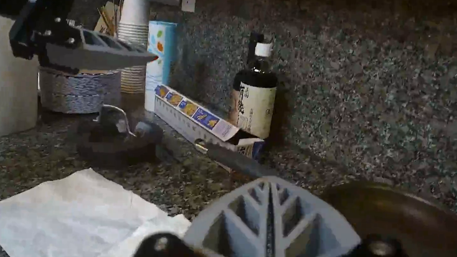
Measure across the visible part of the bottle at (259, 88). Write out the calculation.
Physical size ≈ 6.7 cm
Opposite edges: (239, 86), (275, 91)
Size in pixels = √((275 - 239)² + (91 - 86)²) = 36 px
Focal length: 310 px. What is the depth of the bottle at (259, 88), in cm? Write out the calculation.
Distance from the camera = focal length × physical size / size in pixels = 310 × 6.7 / 36 = 57.7 cm
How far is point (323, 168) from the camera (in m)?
0.568
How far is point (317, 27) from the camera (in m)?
0.585
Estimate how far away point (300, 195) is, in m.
0.103
